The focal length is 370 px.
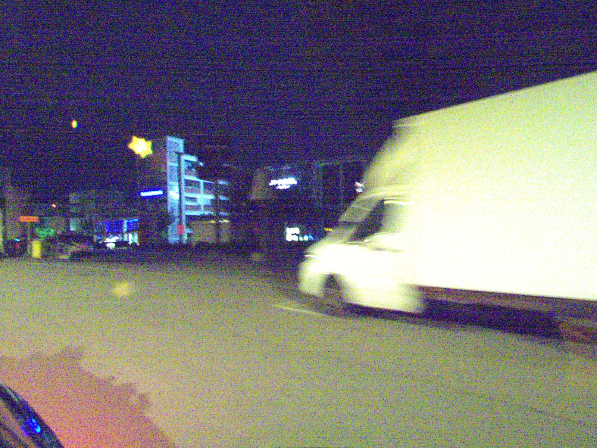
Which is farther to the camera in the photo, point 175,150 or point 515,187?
point 175,150

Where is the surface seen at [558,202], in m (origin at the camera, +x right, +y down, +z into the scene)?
(2.98, -0.24, 4.12)

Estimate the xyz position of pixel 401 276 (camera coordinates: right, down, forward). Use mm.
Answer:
(1567, 769, 5571)

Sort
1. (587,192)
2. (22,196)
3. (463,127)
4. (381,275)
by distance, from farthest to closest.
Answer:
(22,196)
(381,275)
(463,127)
(587,192)

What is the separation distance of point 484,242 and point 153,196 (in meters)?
73.2

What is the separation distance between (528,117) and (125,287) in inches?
404

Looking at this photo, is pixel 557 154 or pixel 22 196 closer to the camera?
pixel 557 154

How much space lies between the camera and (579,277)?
3.94 meters

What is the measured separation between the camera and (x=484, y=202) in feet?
15.4

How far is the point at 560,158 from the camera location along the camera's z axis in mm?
4096

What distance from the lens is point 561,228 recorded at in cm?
409

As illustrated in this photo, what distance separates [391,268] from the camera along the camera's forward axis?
225 inches

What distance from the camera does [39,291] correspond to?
986 centimetres

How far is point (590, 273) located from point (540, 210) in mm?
819

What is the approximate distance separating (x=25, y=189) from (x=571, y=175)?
38459mm

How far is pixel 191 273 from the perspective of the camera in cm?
1414

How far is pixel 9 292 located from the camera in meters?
9.95

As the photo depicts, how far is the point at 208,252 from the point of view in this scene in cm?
3088

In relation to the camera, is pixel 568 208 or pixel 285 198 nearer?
pixel 568 208

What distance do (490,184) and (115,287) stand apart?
9.91 metres

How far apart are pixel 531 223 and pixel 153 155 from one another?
7482 centimetres

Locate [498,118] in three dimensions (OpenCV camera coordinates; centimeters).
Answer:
(253, -129, 459)

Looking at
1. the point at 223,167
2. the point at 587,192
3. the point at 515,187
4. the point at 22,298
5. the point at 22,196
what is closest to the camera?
the point at 587,192
